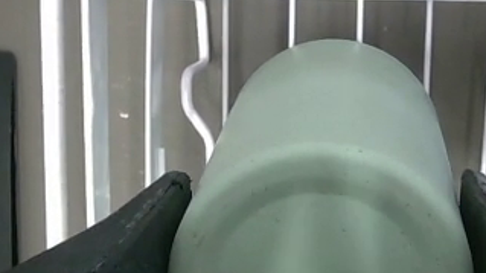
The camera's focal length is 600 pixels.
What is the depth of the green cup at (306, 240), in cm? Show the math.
Physical size ~ 5.6 cm
Endpoints: (169, 272), (457, 207)
Apparent size = sqrt((457 - 169)**2 + (272 - 207)**2) = 295 px
Depth = focal length * physical size / apparent size = 600 * 5.6 / 295 = 11.4 cm
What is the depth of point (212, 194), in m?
0.11
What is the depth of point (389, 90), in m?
0.15
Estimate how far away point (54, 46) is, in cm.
14.4
